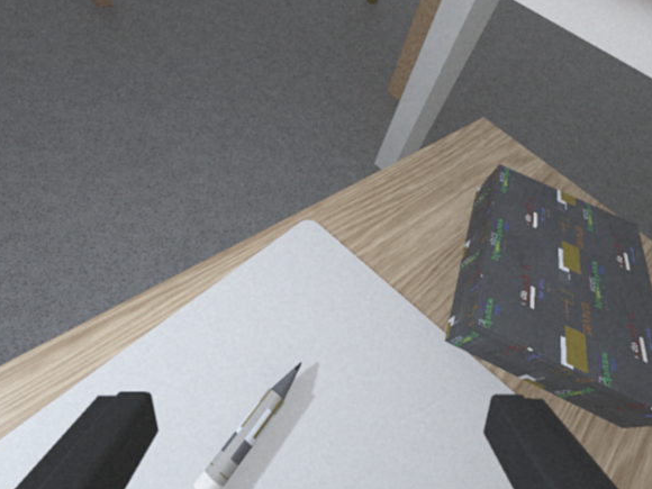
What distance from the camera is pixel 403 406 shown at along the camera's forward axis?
0.286 meters

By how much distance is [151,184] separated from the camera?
1.245 meters

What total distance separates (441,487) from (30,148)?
1.667 meters

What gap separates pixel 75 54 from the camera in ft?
5.218

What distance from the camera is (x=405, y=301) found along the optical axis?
0.346 m

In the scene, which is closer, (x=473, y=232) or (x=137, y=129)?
(x=473, y=232)

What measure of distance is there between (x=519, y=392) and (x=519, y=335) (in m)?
0.077

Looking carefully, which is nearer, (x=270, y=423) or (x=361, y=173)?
(x=270, y=423)

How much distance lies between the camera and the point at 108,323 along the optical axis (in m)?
0.281

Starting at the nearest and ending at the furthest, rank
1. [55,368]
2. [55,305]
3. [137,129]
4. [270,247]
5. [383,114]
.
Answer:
1. [55,368]
2. [270,247]
3. [55,305]
4. [137,129]
5. [383,114]

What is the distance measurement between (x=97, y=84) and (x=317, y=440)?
6.128ft

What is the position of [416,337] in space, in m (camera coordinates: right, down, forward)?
(0.094, 0.096, 0.325)

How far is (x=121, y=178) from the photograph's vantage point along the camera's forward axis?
48.70 inches

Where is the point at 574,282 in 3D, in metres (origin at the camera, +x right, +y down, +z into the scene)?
(0.264, 0.040, 0.332)

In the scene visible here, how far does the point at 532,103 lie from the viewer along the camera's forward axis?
7.348 ft

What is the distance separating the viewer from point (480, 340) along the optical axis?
29.9 centimetres

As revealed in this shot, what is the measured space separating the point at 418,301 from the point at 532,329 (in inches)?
4.25
